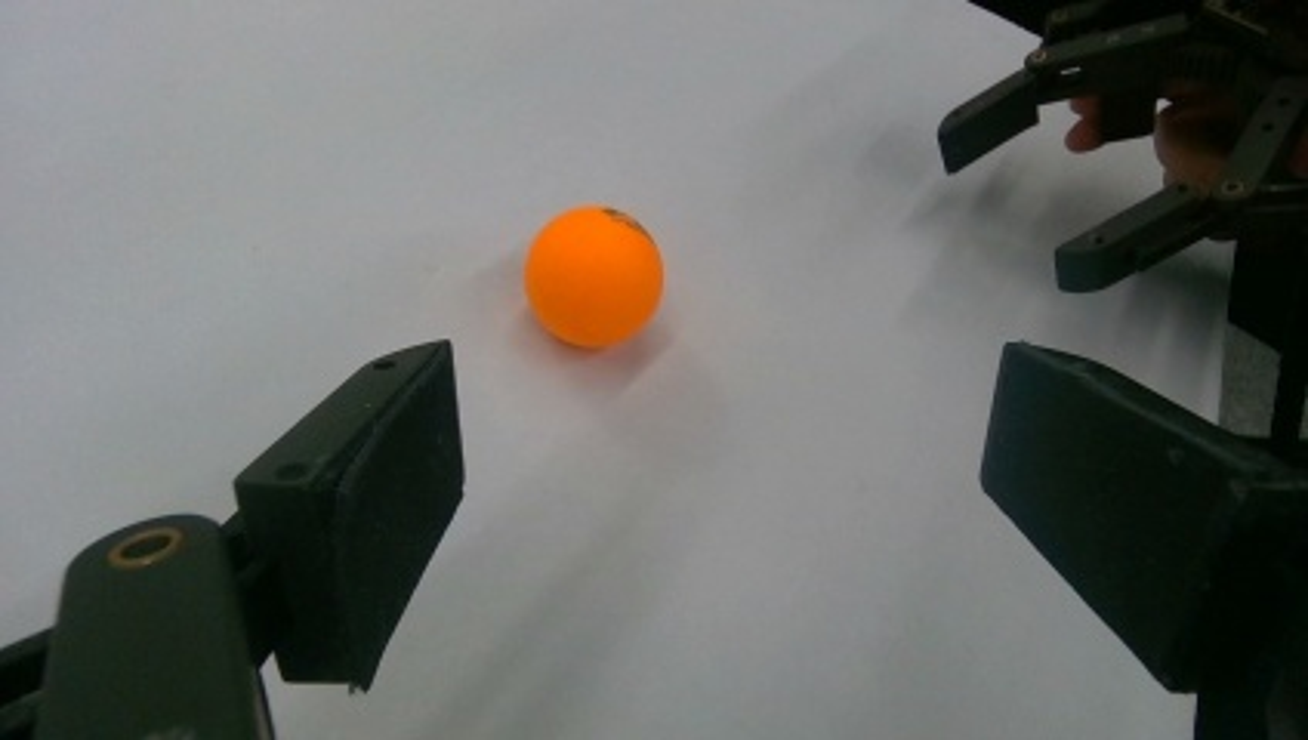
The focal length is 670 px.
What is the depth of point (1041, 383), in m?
0.089
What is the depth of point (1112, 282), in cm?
21.2
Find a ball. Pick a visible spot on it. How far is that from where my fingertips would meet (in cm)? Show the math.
Where the fingertips would meet: at (714, 382), depth ≈ 11.2 cm
Ball: at (596, 275), depth ≈ 18.0 cm
Forward = object depth − fingertip depth = 18.0 − 11.2 = 6.8 cm
Right of the fingertips ≈ -2.5 cm
Down from the fingertips ≈ -2.7 cm
Total distance = √(forward² + right² + down²) = √(6.8² + (-2.5)² + (-2.7)²) = 7.7 cm
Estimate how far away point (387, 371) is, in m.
0.088
